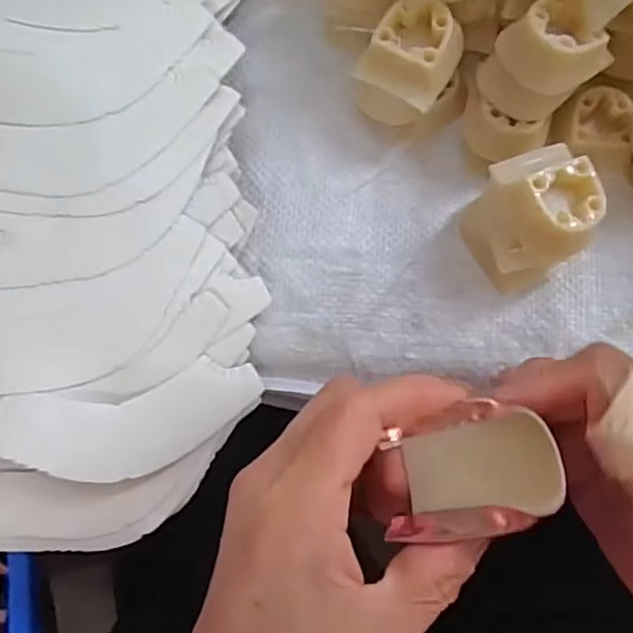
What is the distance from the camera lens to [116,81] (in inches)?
10.49

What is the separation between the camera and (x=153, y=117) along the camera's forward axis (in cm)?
26.7

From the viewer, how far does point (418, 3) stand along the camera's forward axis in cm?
25.1

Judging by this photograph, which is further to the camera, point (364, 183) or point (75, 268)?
point (364, 183)

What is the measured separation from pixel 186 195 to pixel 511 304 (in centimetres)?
15.4

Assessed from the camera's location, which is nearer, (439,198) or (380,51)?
(380,51)

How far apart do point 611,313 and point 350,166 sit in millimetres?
139

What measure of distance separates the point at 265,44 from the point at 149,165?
0.312 feet

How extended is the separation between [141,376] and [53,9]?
16.9 cm

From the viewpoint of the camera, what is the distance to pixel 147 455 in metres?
0.255

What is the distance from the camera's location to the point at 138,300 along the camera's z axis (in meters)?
0.256

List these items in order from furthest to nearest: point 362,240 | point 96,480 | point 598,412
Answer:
point 362,240, point 96,480, point 598,412

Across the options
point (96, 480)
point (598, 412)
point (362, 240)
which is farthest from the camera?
point (362, 240)

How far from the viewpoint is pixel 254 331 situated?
0.864ft

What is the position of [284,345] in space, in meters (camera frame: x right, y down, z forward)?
(-0.014, 0.013, 0.268)

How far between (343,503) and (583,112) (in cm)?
22.1

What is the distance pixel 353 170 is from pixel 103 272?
0.123m

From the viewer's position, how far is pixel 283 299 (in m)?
0.272

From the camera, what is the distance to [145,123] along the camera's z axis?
0.266 metres

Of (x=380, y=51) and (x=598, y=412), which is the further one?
(x=380, y=51)

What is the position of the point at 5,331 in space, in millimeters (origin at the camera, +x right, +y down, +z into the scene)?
(-128, 6, 253)

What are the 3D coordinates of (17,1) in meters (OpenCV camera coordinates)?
(-0.133, -0.140, 0.271)

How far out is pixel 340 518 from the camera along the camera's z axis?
0.573ft
